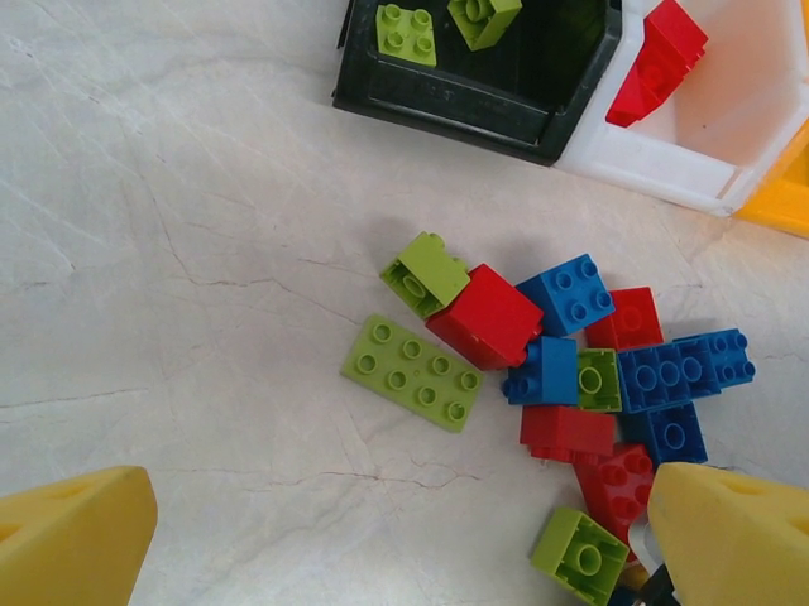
In 3D, how far are the fingertips from the flat lime plate at (x=411, y=371)?
14.0 cm
